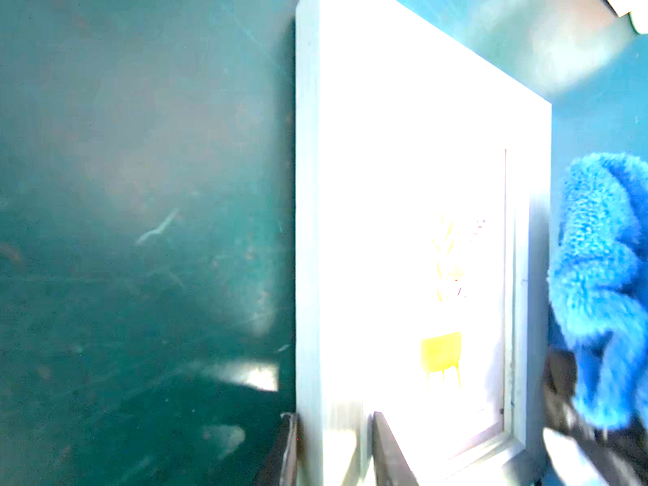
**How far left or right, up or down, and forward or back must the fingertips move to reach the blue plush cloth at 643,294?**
11.0 centimetres right / 3.2 centimetres up / 1.7 centimetres forward

